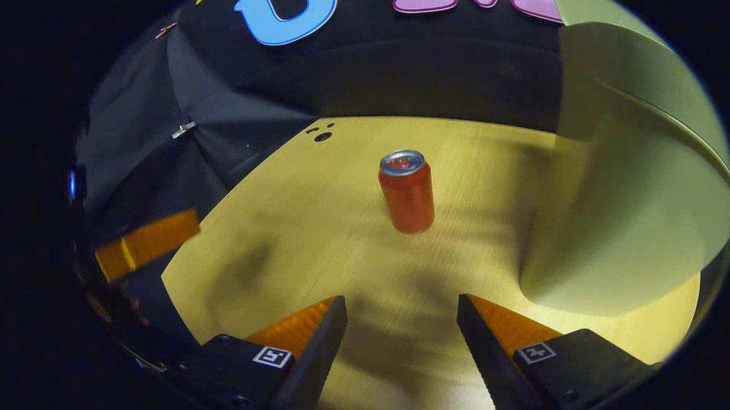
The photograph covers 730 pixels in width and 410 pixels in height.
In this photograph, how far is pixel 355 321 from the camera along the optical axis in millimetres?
239

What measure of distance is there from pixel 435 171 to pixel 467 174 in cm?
5.8

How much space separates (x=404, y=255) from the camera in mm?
288

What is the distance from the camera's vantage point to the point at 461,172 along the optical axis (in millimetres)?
370

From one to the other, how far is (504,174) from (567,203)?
0.843 ft

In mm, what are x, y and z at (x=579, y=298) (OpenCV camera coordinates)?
(193, 101, 119)

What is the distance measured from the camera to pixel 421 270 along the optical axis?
10.39 inches

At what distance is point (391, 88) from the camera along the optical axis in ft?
1.585

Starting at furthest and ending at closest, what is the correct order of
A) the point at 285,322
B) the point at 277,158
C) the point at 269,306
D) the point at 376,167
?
the point at 277,158 → the point at 376,167 → the point at 269,306 → the point at 285,322

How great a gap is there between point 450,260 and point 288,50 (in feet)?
2.141

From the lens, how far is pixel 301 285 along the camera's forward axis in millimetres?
298

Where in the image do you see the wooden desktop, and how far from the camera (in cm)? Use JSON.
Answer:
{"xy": [286, 228], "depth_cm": 39.8}

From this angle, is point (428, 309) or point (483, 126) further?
point (483, 126)

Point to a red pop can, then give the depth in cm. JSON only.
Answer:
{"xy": [407, 191], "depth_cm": 25.5}

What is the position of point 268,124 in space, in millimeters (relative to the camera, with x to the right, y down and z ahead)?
(-384, -347, 775)

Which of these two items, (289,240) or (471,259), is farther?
(289,240)

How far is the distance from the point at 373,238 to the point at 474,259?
0.145m

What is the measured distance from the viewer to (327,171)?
496 mm

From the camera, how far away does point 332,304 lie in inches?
5.27

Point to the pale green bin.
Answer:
(622,228)
